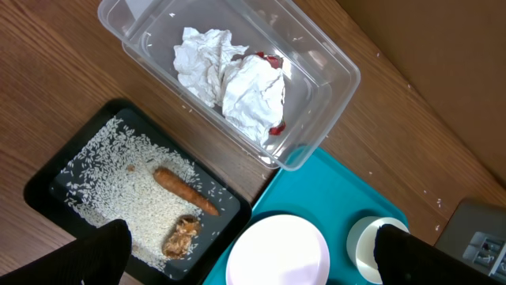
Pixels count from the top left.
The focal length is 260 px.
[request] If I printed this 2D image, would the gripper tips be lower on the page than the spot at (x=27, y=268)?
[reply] No
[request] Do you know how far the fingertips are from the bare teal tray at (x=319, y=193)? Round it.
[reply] About 40 cm
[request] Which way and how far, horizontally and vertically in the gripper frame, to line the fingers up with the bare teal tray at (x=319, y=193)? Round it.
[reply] Right 12 cm; down 22 cm
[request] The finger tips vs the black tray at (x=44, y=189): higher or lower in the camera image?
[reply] Lower
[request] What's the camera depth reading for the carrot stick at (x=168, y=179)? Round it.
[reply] About 38 cm
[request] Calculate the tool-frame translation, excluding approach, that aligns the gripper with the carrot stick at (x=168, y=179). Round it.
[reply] Left 13 cm; down 14 cm
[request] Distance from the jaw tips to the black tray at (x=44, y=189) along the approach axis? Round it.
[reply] About 22 cm
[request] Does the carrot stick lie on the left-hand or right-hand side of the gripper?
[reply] Left
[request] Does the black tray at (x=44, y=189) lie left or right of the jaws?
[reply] Left
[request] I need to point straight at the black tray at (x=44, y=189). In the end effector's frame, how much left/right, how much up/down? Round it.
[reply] Left 30 cm; down 15 cm
